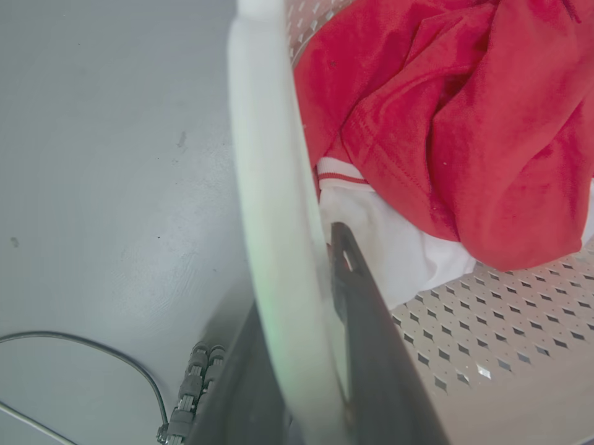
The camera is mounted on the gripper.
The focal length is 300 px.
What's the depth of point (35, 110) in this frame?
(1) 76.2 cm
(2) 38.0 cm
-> (2) 38.0 cm
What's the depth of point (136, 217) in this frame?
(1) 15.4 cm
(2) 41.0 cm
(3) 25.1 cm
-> (2) 41.0 cm
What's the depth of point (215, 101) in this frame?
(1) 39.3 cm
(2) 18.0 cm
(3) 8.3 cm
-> (1) 39.3 cm
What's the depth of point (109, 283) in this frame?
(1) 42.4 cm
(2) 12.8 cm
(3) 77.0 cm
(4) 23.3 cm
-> (1) 42.4 cm
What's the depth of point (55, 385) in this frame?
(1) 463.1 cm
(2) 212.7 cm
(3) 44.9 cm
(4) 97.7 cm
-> (3) 44.9 cm
